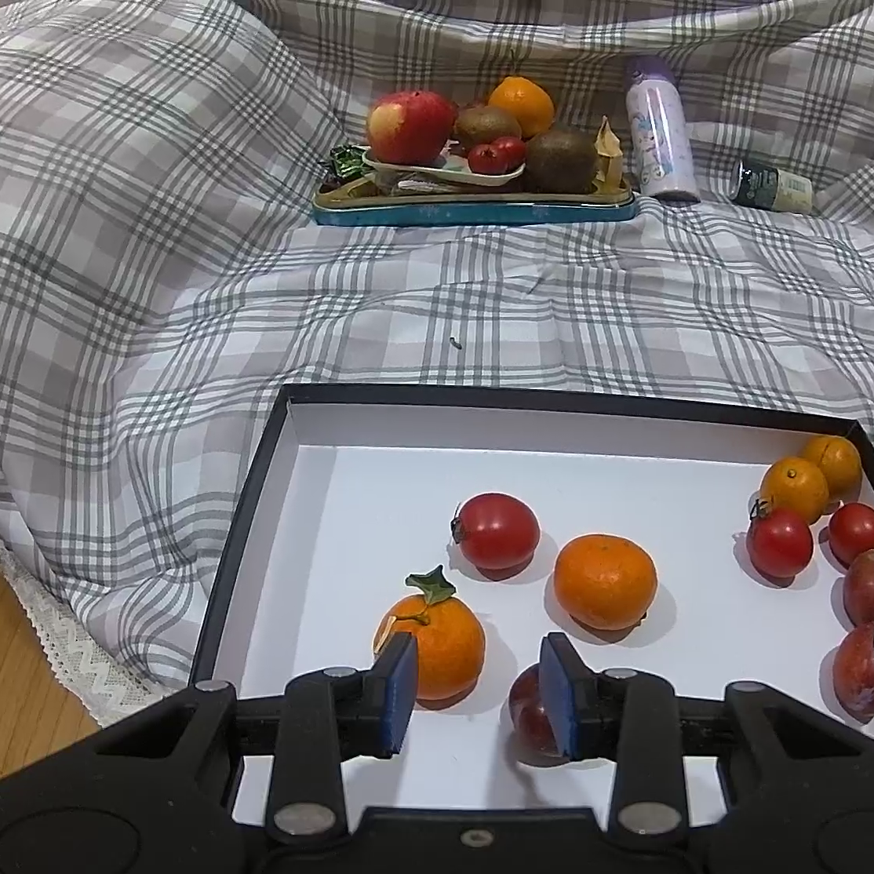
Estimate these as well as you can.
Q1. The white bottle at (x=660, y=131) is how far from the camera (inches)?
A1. I'd estimate 20 inches.

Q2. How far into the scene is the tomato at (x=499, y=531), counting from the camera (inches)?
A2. Approximately 10 inches.

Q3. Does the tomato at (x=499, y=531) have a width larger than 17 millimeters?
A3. Yes

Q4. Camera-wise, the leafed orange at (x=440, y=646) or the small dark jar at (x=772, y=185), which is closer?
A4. The leafed orange, it seems.

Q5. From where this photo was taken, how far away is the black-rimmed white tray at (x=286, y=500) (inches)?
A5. The camera is 11 inches from the black-rimmed white tray at (x=286, y=500).

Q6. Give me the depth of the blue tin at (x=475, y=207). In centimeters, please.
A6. 46 centimeters or so.

